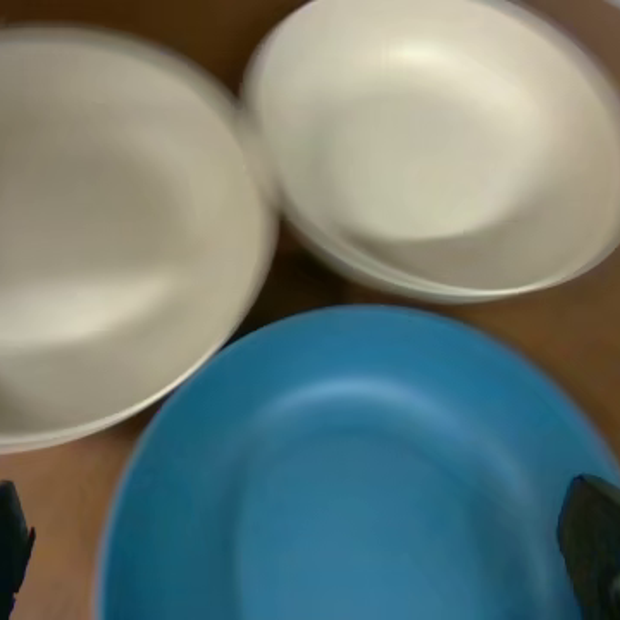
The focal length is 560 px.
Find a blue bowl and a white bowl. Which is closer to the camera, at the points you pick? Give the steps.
Blue bowl: pixel (360, 455), depth ≈ 25.3 cm
White bowl: pixel (16, 233), depth ≈ 28.0 cm
Depths: 25.3 < 28.0
Closer to the camera: blue bowl
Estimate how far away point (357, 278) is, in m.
0.278
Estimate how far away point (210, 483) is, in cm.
23.3
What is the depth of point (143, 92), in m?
0.285
